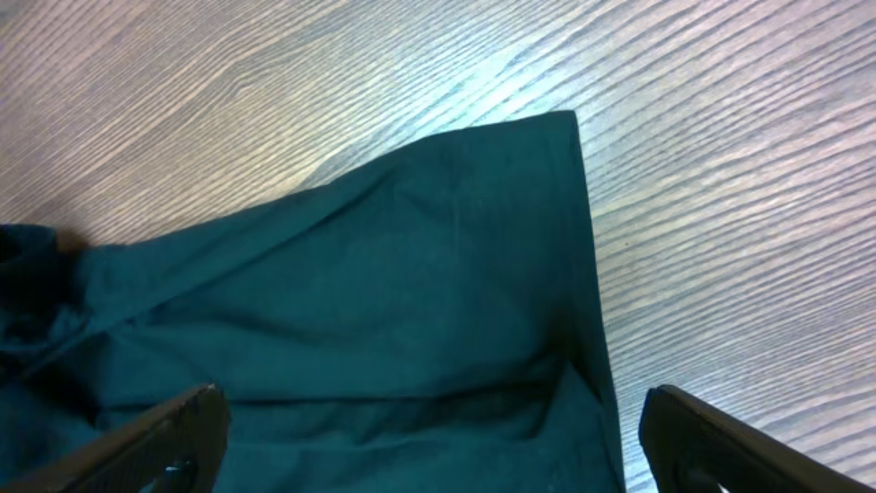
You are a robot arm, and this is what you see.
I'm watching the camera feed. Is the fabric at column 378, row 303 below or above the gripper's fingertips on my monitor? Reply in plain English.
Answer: The fabric at column 378, row 303 appears above the gripper's fingertips in the photo.
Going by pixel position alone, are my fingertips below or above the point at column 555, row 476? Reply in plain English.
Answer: In the photo, the fingertips are above the point at column 555, row 476.
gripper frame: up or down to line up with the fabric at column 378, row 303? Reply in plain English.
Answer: In the gripper frame, pointing straight at the fabric at column 378, row 303 requires the gripper to move down.
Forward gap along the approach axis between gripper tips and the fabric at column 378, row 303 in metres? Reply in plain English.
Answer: Measured along the approach axis, the fingertips are short of the fabric by 0.206 m.
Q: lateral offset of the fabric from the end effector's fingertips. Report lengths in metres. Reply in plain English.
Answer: The side-to-side move that centers the gripper on the fabric is 0.042 m left.
